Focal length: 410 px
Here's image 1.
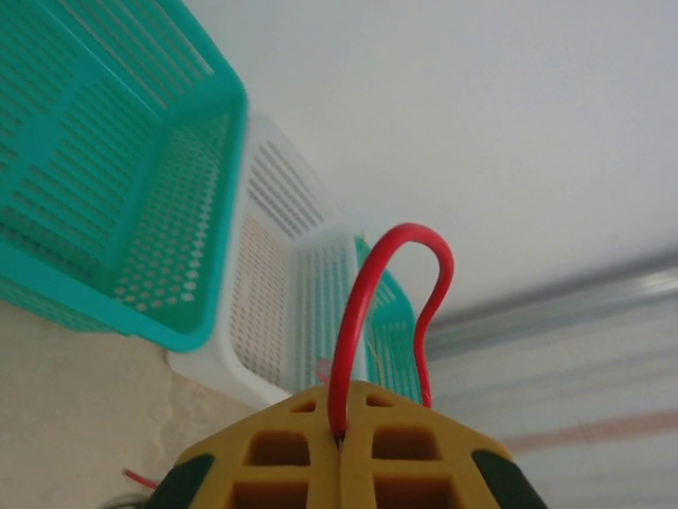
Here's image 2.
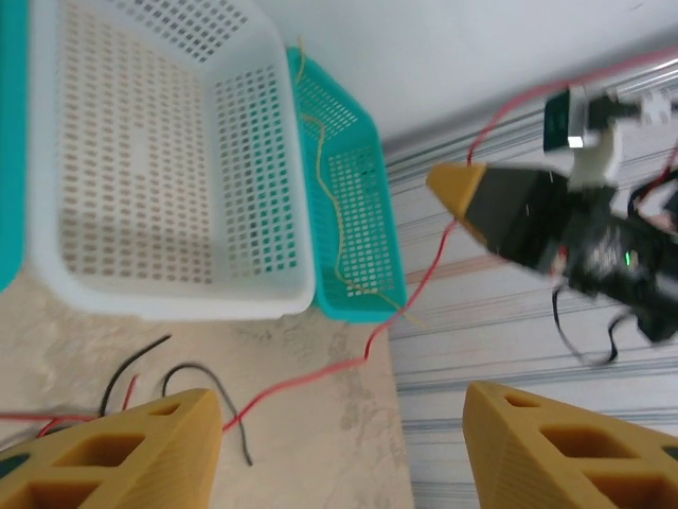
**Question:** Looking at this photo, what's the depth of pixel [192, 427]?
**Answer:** 7.9 cm from the camera.

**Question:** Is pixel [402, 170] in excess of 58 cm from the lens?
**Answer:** yes

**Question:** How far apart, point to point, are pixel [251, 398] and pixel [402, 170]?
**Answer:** 62.6 cm or so.

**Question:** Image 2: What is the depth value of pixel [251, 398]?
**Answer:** 46.2 cm or so.

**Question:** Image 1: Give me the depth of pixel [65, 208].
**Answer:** That's 34.1 cm.

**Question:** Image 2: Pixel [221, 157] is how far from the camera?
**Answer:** The depth is 48.7 cm.

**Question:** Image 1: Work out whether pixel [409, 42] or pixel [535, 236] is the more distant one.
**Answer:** Pixel [535, 236] is more distant.

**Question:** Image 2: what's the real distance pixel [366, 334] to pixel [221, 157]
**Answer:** Roughly 41.3 cm in a straight line.

